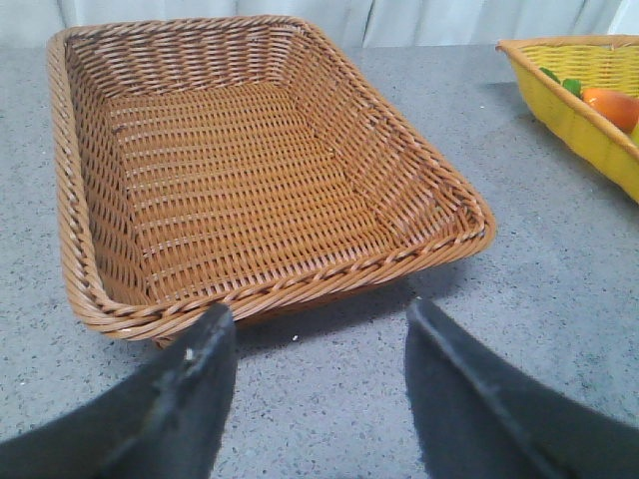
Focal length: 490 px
* **the surface at <129, 104> camera range:** 44.8 centimeters
* **range to the surface at <336, 405>:** 27.3 centimeters
* **range delta the surface at <591, 156> minus the surface at <390, 125>:** 8.2 centimeters
* **distance from camera to the surface at <592, 143>:** 45.0 centimeters
* **the surface at <384, 182> depth from viewpoint:** 37.5 centimeters
* **depth reading for the surface at <274, 194>:** 38.0 centimeters
